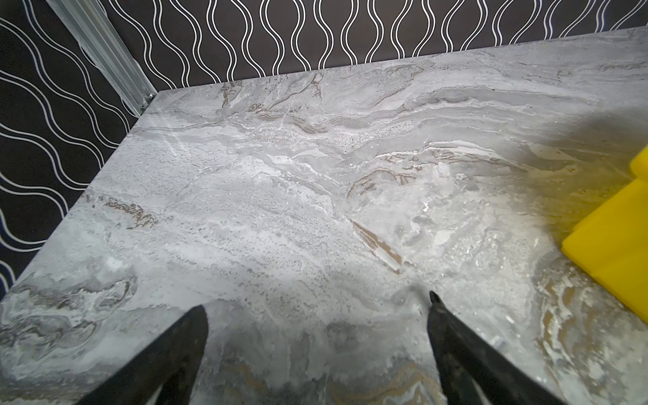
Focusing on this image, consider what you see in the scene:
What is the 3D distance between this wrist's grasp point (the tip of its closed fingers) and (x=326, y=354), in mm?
52

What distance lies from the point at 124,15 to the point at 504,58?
559 mm

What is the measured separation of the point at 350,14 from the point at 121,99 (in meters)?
0.397

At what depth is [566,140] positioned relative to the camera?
216 mm

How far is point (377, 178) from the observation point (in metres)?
0.211

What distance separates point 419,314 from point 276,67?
0.402 m

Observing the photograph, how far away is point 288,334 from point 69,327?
154 millimetres

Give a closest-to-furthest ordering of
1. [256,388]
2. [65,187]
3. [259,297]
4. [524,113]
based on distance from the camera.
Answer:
[256,388] → [259,297] → [524,113] → [65,187]

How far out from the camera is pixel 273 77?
362mm

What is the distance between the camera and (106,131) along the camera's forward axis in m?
0.346

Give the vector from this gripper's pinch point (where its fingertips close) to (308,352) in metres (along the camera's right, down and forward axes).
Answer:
(-0.007, 0.035, 0.039)

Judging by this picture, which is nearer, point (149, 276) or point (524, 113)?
point (149, 276)

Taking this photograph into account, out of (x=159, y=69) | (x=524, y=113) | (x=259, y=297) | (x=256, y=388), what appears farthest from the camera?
(x=159, y=69)

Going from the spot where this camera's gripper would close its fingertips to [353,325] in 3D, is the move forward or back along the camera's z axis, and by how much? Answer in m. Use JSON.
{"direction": "forward", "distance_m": 0.045}

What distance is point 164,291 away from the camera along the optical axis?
0.165 m

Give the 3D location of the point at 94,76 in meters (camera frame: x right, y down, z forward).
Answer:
(-0.341, -0.168, 0.339)

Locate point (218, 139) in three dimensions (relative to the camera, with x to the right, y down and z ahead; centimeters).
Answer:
(-12.4, -6.4, 27.4)

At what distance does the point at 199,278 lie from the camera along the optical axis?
16.8 cm

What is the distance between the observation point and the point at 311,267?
0.541 ft

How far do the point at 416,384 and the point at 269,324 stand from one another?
0.291 ft

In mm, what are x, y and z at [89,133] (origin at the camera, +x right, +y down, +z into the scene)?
(-328, -83, 319)

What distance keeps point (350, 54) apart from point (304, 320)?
0.390m

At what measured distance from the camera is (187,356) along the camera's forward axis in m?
0.082

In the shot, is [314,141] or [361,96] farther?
[361,96]

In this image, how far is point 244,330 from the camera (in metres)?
0.144

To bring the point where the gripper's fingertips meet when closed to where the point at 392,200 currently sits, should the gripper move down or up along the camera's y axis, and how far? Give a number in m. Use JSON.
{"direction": "up", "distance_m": 0.048}

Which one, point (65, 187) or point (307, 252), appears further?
point (65, 187)
